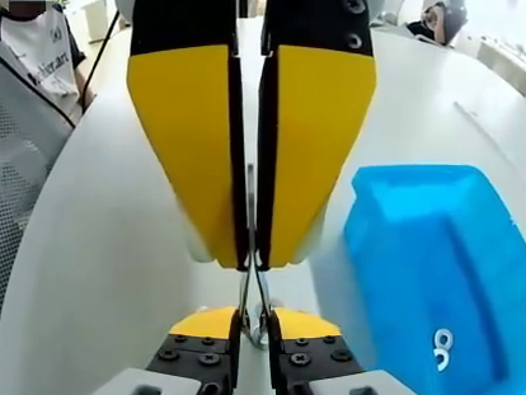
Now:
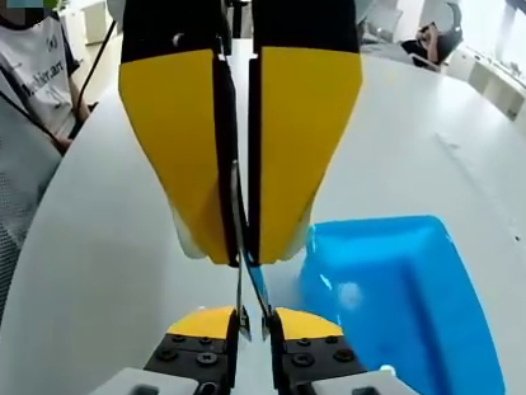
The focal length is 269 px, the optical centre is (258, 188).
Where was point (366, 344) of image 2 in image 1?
[419, 306]
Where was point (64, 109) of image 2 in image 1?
[71, 99]
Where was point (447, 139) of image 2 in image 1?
[466, 107]
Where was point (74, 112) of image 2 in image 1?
[80, 102]
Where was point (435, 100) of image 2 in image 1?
[449, 72]
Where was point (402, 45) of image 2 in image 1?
[407, 27]
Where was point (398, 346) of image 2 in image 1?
[449, 305]
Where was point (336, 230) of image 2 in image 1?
[380, 175]
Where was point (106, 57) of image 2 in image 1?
[109, 54]
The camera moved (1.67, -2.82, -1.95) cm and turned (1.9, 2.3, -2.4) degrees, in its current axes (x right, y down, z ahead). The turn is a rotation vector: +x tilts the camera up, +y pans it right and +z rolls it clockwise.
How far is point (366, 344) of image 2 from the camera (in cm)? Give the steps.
In image 1: (419, 306)
Lens distortion: too large to triangulate
Depth by eye ≈ 16.0 cm
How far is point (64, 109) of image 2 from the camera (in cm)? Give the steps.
In image 1: (71, 99)
Lens distortion: too large to triangulate
Depth by eye ≈ 62.1 cm
